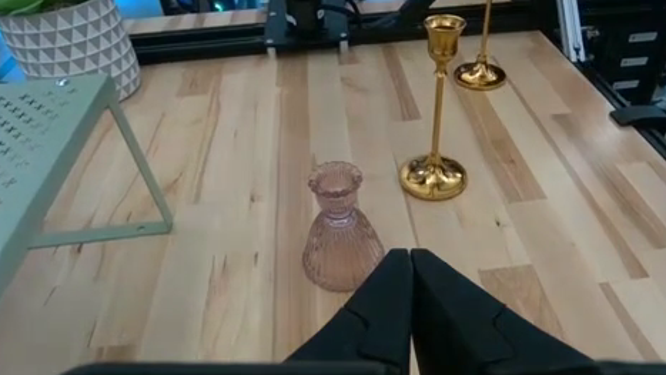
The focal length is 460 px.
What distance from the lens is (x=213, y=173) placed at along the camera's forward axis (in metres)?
0.50

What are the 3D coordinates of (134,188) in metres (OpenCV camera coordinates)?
(-0.205, 0.002, 0.496)

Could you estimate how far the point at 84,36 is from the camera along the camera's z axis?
1.873 feet

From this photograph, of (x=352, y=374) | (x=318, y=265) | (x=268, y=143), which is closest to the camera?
(x=352, y=374)

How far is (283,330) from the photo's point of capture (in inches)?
13.80

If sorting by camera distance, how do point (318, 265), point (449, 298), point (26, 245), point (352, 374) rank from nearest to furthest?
1. point (352, 374)
2. point (449, 298)
3. point (26, 245)
4. point (318, 265)

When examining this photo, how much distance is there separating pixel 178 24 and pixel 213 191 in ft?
1.51

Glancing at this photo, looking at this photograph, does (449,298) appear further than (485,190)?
No

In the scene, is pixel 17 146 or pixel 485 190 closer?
pixel 17 146

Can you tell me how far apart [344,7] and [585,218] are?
0.47m

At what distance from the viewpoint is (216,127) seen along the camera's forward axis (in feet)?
1.88

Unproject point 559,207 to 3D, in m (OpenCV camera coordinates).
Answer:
(0.212, 0.019, 0.416)

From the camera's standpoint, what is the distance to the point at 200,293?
385mm

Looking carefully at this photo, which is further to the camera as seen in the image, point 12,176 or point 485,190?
point 485,190

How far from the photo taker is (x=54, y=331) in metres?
0.37

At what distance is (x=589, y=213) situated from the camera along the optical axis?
40.6 centimetres

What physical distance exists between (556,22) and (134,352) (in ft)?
2.27

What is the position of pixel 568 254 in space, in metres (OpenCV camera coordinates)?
(0.199, 0.056, 0.373)

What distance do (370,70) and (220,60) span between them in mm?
230

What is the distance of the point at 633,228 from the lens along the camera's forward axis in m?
0.39

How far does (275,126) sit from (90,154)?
214mm

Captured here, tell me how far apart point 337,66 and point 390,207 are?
303mm

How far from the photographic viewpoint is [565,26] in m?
0.64
